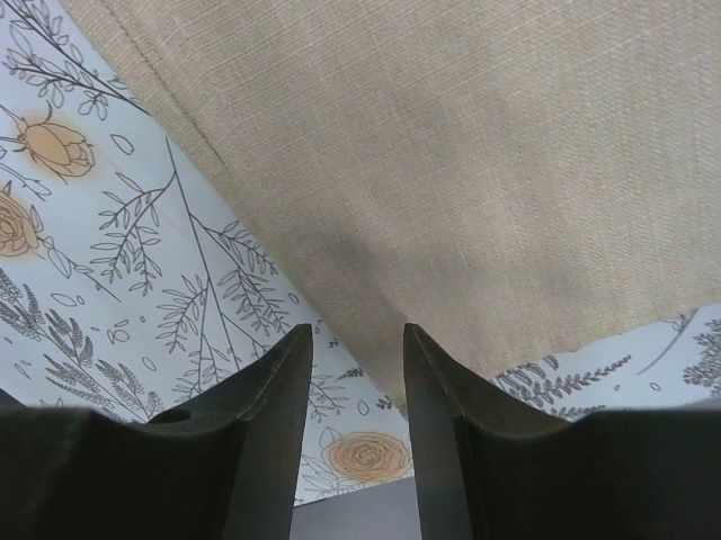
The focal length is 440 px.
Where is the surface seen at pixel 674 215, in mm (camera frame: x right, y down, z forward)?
(96, -18, 134)

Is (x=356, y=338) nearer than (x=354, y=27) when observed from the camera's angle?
No

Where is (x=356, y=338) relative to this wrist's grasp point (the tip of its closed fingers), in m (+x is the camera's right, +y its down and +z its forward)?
(0.000, 0.005, 0.017)

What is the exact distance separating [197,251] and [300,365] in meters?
0.059

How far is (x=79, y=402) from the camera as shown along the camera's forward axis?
0.637ft

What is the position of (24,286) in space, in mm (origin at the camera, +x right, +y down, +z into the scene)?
(-122, 4, 158)

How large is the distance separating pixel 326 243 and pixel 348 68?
53 millimetres

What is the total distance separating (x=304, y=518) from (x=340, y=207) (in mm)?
230

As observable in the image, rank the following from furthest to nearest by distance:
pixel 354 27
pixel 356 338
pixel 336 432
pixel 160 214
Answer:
pixel 336 432 → pixel 356 338 → pixel 160 214 → pixel 354 27

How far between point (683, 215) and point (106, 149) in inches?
6.88

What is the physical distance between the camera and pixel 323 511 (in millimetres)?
275

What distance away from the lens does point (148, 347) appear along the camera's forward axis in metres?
0.173

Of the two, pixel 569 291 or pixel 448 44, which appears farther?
pixel 569 291

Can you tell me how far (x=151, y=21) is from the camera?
110mm

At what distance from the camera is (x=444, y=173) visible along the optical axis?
12.9 centimetres

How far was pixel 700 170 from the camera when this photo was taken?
126mm

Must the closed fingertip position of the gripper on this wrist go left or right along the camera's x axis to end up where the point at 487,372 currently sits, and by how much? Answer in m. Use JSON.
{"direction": "right", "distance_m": 0.051}

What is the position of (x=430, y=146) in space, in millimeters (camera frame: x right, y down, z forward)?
(20, -36, 125)

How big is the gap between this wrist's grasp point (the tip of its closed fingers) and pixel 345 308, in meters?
0.012

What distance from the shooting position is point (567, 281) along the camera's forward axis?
0.149m

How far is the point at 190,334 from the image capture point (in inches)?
6.65

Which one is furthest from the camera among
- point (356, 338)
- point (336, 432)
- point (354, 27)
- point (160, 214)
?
point (336, 432)

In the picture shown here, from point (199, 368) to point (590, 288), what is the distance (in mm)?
151

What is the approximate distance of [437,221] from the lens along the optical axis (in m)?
0.138

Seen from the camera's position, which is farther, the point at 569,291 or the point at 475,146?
the point at 569,291

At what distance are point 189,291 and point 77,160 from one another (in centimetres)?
5.4

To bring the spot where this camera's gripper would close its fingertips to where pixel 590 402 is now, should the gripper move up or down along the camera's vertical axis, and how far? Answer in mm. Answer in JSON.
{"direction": "down", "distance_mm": 34}
